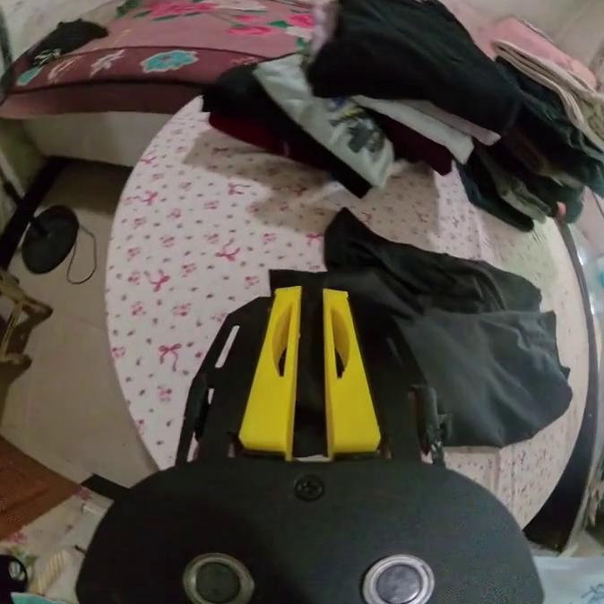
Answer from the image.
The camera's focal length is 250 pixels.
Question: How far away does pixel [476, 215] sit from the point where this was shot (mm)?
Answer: roughly 449 mm

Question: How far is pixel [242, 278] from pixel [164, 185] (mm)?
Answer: roughly 180 mm

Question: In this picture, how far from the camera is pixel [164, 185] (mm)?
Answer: roughly 297 mm

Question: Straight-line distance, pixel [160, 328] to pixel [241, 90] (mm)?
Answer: roughly 301 mm

